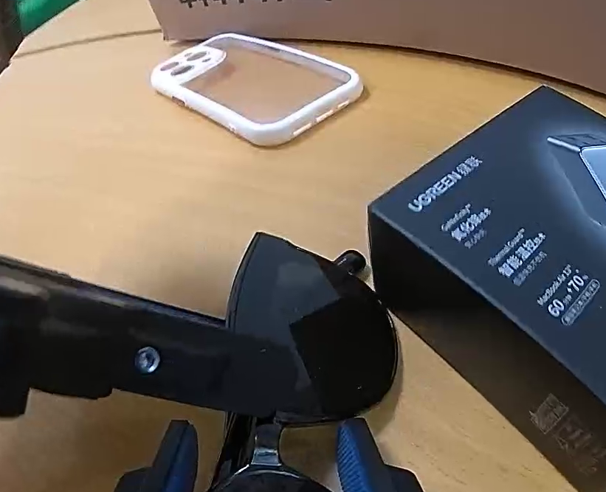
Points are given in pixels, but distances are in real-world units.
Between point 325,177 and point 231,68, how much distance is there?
0.468ft

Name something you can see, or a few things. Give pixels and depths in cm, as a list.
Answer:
- phone case (257, 84): 27.3 cm
- black box (561, 280): 10.0 cm

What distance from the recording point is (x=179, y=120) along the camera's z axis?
266 millimetres

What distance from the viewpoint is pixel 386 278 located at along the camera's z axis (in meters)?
0.141

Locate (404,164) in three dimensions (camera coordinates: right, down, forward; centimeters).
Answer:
(4.6, -3.7, 20.2)

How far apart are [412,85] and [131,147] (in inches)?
6.64

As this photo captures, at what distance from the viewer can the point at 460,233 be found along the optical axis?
0.377 ft

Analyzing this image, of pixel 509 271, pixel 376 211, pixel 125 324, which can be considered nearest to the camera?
pixel 125 324

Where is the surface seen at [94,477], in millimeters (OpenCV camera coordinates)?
(-71, 78, 129)

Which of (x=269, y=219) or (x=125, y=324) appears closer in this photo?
(x=125, y=324)

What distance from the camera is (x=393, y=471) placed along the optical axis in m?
0.090

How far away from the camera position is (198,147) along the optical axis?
0.241 m

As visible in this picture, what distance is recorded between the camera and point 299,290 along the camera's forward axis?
12.9 centimetres

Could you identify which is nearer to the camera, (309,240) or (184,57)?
(309,240)

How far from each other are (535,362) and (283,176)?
0.144 meters

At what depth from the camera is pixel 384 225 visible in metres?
0.123

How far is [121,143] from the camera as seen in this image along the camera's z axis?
10.45 inches

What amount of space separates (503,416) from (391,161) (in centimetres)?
12.3
